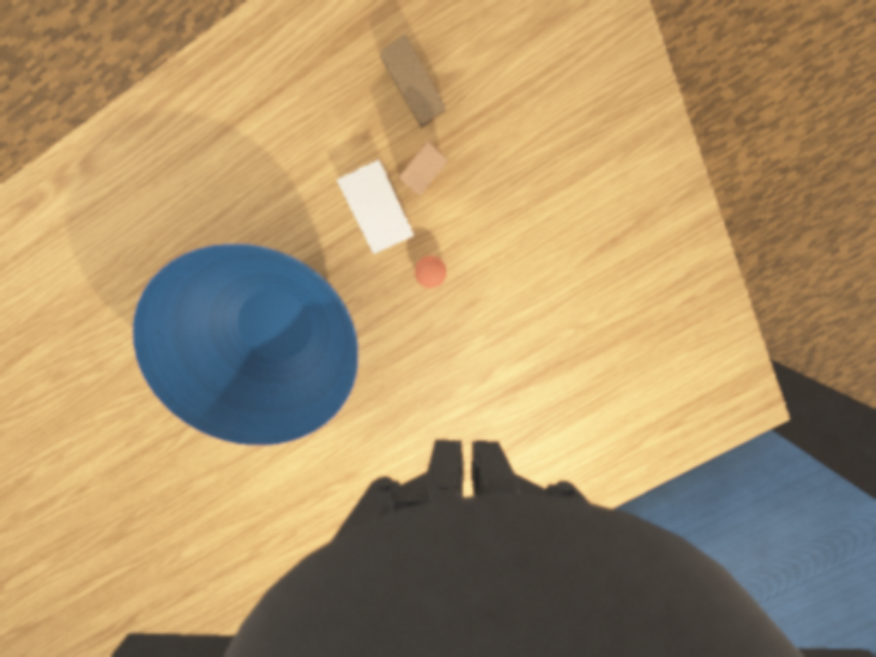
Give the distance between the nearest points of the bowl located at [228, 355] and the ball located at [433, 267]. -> 81 millimeters
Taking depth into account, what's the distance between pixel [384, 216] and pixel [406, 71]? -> 129 millimeters
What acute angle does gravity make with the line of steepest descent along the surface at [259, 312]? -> 90°
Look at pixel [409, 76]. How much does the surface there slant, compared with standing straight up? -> 90°
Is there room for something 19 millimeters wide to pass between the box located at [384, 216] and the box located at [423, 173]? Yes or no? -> No
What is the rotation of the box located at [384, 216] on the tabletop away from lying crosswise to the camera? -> 66°
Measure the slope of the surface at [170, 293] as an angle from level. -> 62°
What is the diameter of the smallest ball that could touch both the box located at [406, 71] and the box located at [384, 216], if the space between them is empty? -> 51 millimeters
